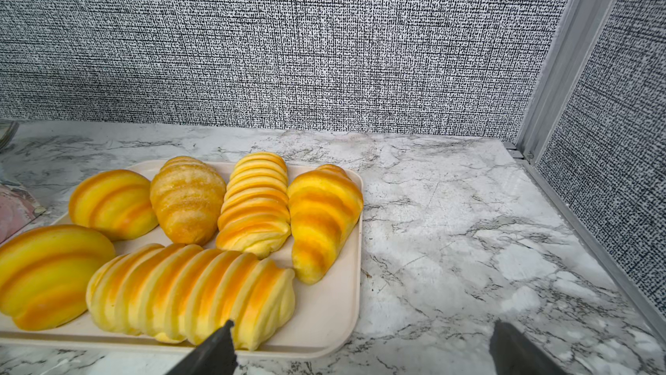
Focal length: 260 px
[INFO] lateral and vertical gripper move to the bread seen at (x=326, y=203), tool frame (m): left 0.036; down 0.030
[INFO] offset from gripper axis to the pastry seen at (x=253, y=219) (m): left 0.100; down 0.037
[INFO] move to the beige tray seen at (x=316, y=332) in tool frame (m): left 0.037; down 0.089; forward 0.073
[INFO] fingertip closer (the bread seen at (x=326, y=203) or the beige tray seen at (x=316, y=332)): beige tray
